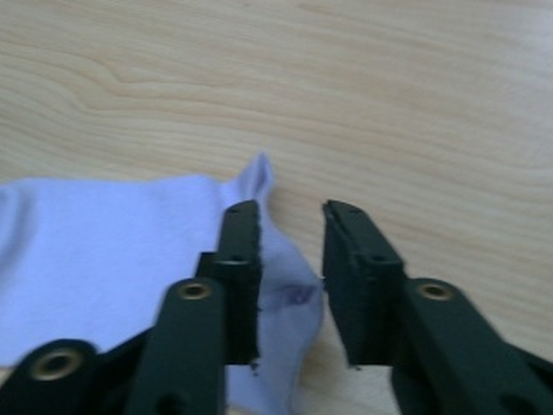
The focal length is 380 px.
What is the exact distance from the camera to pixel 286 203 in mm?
162

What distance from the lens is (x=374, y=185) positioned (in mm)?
166

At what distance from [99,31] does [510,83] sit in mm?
248

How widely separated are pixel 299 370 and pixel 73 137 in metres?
0.16

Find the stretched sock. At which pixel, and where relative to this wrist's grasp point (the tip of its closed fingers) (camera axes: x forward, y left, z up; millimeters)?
[90, 260], offset (34, 78, -15)

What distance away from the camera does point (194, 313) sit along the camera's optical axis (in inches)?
2.45

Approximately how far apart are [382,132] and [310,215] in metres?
0.06

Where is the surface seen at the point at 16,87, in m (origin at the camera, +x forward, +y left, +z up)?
(0.214, 0.154, 0.071)

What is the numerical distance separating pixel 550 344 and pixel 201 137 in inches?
6.37

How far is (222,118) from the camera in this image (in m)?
0.19

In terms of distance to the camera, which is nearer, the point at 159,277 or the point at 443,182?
the point at 159,277

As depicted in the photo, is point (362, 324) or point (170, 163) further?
point (170, 163)

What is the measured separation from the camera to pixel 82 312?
0.14 m

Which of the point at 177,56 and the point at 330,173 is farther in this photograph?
the point at 177,56

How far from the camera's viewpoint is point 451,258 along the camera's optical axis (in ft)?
0.48

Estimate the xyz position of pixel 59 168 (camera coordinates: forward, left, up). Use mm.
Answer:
(178, 106, 19)

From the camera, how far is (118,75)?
216 millimetres

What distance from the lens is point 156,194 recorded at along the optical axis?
0.540 feet
